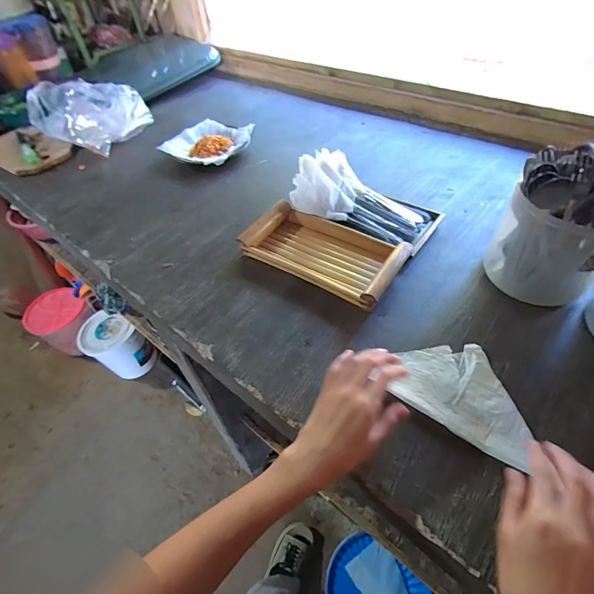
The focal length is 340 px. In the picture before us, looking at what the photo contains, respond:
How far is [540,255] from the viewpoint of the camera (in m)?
0.438

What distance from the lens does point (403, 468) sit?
0.353 metres

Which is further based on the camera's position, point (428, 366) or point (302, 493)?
point (428, 366)

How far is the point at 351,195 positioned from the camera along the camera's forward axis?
1.961ft

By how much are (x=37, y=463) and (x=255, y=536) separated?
1.505m

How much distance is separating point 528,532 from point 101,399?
5.351 feet

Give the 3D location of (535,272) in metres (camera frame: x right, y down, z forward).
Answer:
(0.317, -0.032, 0.450)

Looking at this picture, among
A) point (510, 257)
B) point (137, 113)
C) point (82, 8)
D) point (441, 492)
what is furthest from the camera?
point (82, 8)

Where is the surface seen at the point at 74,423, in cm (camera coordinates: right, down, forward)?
(-94.6, 53.8, 144.5)

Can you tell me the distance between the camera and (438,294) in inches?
19.51

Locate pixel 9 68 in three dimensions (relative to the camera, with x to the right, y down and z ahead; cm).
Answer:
(-83.6, -66.4, 98.8)

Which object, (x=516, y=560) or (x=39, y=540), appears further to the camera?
(x=39, y=540)

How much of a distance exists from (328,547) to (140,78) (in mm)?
1893

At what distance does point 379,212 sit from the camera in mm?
588

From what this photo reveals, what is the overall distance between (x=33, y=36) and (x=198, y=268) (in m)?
1.134

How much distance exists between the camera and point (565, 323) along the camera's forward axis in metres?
0.452

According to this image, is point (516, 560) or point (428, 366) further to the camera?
point (428, 366)

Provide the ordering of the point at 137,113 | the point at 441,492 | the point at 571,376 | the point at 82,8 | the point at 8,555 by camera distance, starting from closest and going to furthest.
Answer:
1. the point at 441,492
2. the point at 571,376
3. the point at 137,113
4. the point at 8,555
5. the point at 82,8

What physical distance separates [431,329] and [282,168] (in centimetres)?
49.8

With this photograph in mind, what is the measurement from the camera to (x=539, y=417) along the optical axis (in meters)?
0.378

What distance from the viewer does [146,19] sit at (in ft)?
4.466

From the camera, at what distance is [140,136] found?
90.7cm

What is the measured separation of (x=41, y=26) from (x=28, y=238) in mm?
806
